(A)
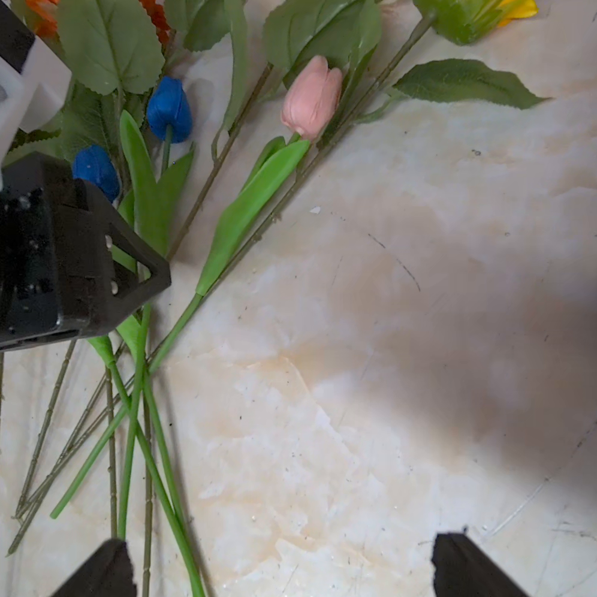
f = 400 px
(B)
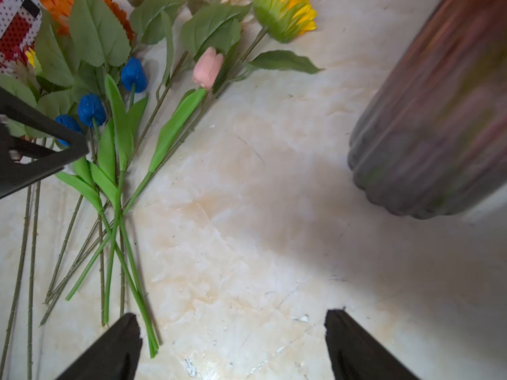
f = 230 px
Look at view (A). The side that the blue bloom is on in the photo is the left.
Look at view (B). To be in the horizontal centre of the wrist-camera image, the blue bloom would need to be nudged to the right.
